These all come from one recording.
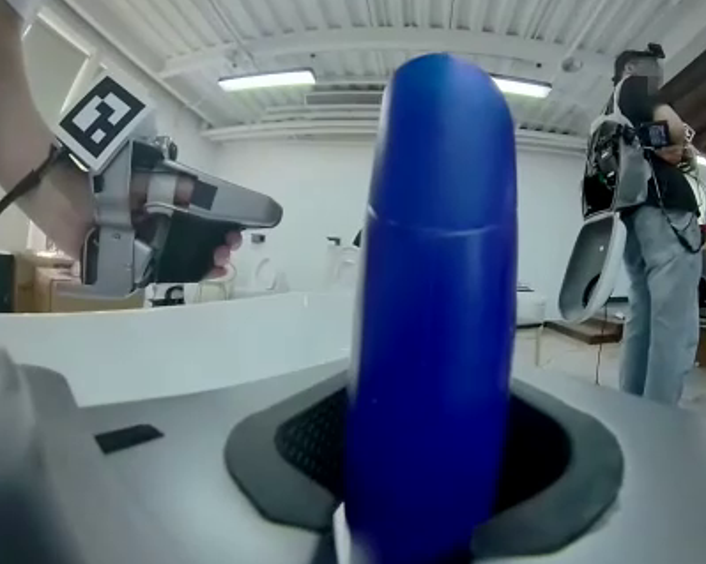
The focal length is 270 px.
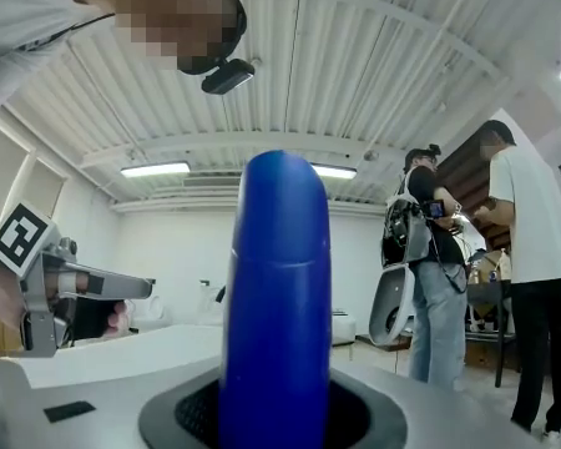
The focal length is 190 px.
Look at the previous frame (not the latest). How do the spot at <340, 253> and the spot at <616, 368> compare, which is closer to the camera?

spot at <616, 368>

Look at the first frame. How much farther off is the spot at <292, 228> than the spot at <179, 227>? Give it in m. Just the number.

3.50

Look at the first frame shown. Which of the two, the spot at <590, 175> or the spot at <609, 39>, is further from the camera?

spot at <609, 39>

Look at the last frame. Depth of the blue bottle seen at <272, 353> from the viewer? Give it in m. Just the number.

0.05

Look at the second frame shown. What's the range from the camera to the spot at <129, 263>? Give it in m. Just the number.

3.16

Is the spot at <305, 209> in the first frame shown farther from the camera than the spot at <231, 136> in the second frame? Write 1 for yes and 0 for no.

1

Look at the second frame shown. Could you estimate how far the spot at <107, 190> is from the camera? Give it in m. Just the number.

2.95

